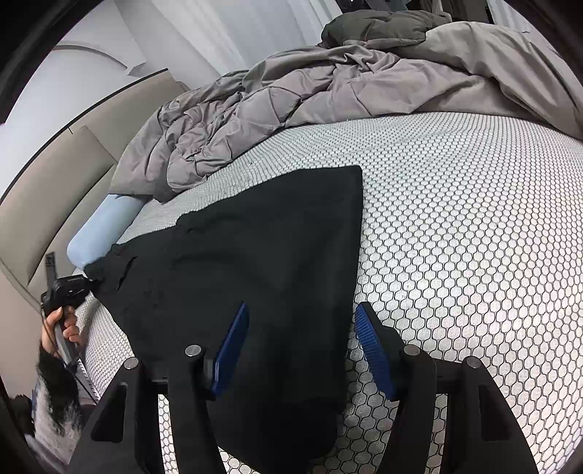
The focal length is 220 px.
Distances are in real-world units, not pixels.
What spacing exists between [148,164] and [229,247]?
2.227 ft

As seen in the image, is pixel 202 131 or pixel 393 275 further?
pixel 202 131

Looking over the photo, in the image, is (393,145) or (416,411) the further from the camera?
(393,145)

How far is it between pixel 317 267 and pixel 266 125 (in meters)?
0.47

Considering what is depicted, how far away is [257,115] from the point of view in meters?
0.50

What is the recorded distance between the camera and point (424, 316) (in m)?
0.15

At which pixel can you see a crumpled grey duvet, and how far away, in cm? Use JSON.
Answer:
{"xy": [328, 91], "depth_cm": 43.4}

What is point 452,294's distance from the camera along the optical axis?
146mm

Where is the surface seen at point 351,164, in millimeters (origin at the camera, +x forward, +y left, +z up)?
(304, -73, 122)

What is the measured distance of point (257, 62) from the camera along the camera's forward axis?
3.707 ft

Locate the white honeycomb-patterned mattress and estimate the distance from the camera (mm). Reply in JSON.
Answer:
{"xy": [473, 219], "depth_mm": 172}

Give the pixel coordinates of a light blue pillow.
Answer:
(102,226)

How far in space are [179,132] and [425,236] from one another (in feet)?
2.57

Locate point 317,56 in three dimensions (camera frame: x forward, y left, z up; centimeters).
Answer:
(40.6, -4.3, 47.6)

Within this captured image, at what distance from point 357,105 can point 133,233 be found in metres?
0.73

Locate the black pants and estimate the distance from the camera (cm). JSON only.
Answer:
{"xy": [255, 255], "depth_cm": 23.4}

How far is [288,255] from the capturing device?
0.21 metres

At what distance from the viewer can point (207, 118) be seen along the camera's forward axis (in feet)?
2.05

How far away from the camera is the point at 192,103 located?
614 millimetres

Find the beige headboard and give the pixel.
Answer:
[43,190]

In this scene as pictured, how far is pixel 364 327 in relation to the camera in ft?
0.34

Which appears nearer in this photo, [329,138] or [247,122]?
[329,138]
